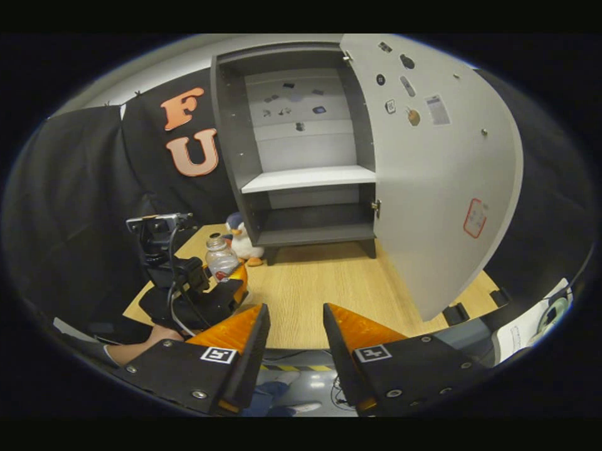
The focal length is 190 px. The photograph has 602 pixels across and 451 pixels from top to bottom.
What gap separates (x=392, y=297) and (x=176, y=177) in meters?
1.232

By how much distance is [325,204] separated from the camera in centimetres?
91.1

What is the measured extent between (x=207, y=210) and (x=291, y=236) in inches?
26.37

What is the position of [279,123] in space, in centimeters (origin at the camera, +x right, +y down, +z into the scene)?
(-8.3, -50.3, 69.5)

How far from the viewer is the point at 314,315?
467 mm

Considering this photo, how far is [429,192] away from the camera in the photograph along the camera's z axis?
10.26 inches

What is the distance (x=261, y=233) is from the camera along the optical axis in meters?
0.713

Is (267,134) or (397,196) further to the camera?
(267,134)

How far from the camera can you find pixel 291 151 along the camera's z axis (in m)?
0.769

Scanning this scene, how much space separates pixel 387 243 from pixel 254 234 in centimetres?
43.4

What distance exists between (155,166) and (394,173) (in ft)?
3.843

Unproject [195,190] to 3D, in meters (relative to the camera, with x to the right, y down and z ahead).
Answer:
(-0.610, -0.250, 0.971)

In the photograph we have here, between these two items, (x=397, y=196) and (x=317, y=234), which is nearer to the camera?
(x=397, y=196)

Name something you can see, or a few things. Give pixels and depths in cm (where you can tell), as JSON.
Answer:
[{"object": "table", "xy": [323, 294], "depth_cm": 53.5}, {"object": "door", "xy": [443, 188]}]

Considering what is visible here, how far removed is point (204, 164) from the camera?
872 millimetres

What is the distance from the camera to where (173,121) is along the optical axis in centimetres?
68.3

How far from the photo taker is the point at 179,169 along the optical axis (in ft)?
2.853

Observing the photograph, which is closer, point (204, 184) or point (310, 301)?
point (310, 301)
